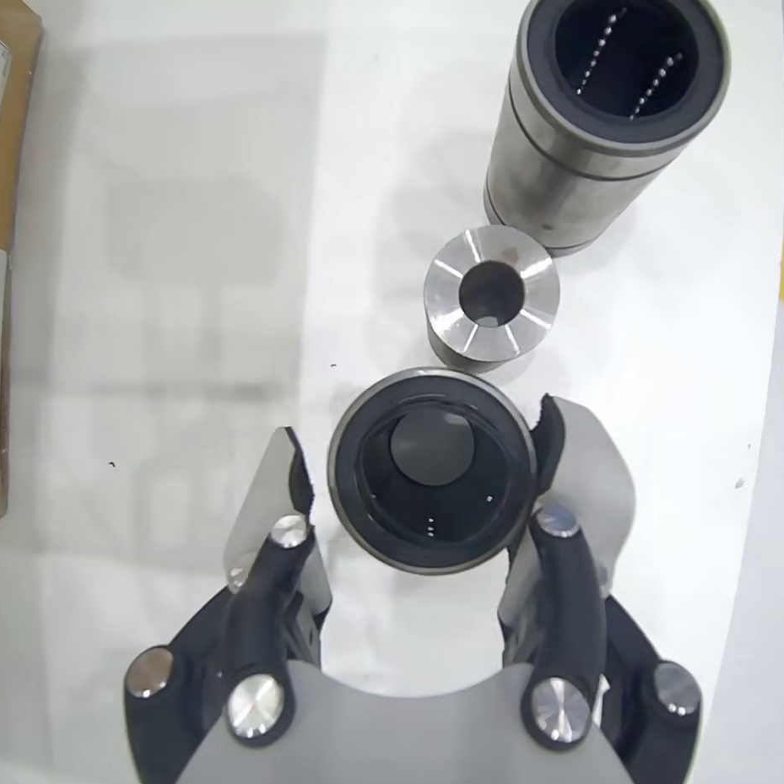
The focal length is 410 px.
Q: Jaw opening for the small bushing?
[A] 37 millimeters
[B] 25 millimeters
[C] 57 millimeters
A: A
Q: How far does the tall bearing at column 597, row 134 sit from the small bushing at column 490, row 297?
[A] 45 millimeters
[B] 13 millimeters
[C] 24 millimeters
[D] 7 millimeters
A: A
Q: distance from camera to the small bushing?
[A] 115 millimeters
[B] 204 millimeters
[C] 65 millimeters
A: A
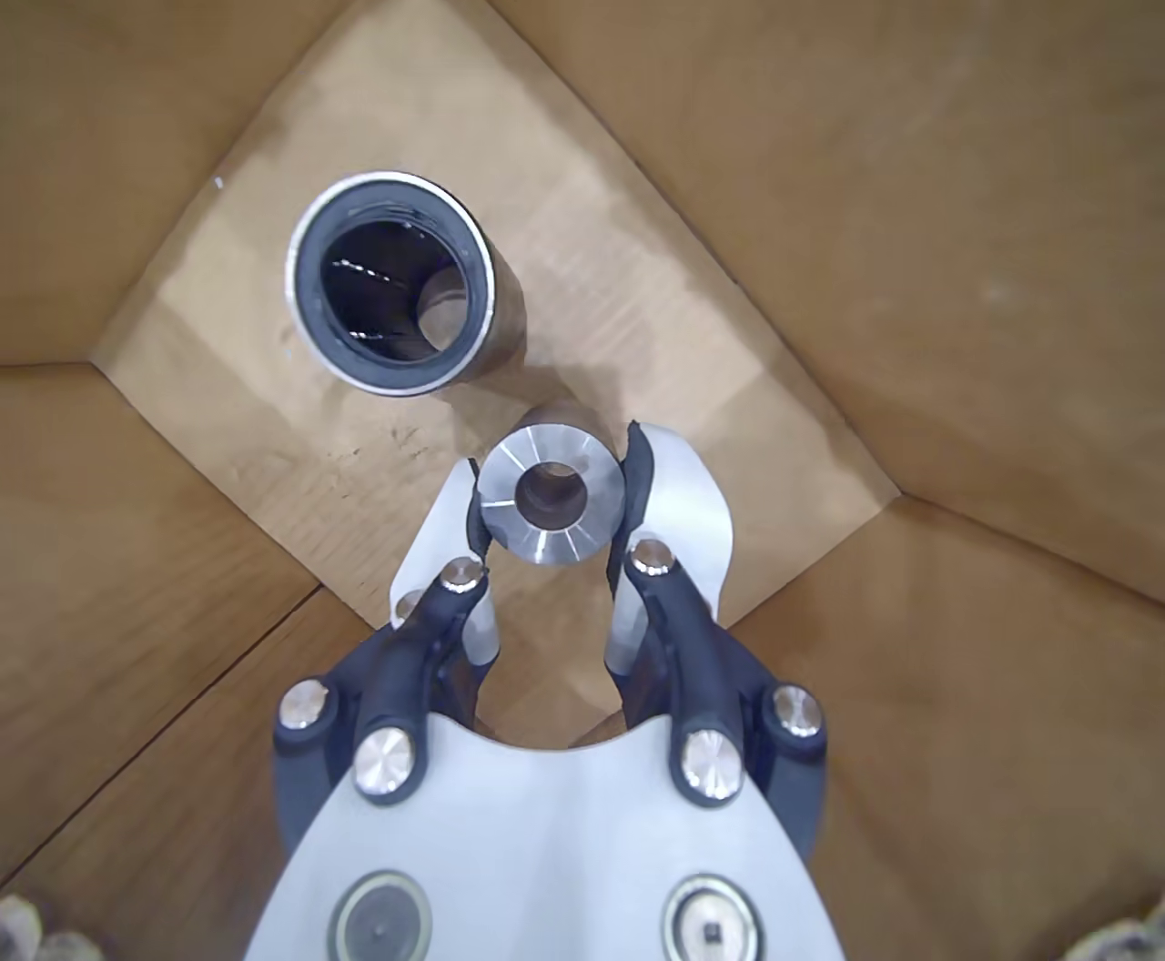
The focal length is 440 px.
Q: Jaw opening for the small steel bushing?
[A] 36 millimeters
[B] 69 millimeters
A: A
Q: distance from camera to the small steel bushing?
[A] 27 millimeters
[B] 105 millimeters
[C] 13 millimeters
[D] 53 millimeters
A: B
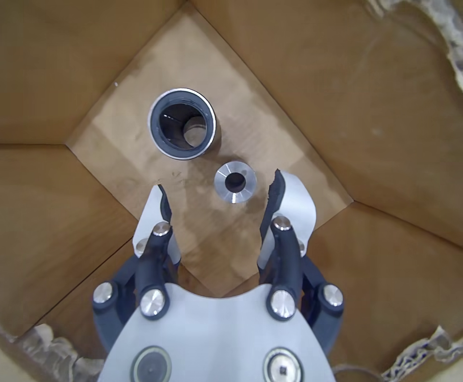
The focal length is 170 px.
Q: Jaw opening for the small silver metal bushing?
[A] 36 millimeters
[B] 19 millimeters
A: A
Q: distance from camera to the small silver metal bushing?
[A] 332 millimeters
[B] 155 millimeters
[C] 72 millimeters
[D] 712 millimeters
A: B
